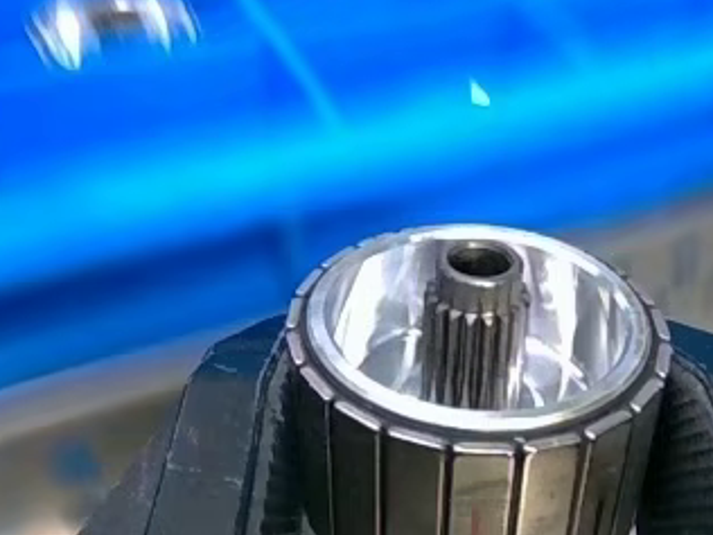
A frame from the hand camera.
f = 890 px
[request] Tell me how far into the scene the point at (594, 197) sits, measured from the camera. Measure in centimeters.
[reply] Roughly 15.9 cm.
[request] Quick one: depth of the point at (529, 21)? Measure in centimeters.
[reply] Roughly 19.9 cm.
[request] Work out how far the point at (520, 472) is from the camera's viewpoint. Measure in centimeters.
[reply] Roughly 7.0 cm.
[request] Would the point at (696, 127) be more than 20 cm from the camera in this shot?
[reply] No.
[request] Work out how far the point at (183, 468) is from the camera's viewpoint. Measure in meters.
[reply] Roughly 0.068 m.
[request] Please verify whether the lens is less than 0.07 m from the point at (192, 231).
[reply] No.
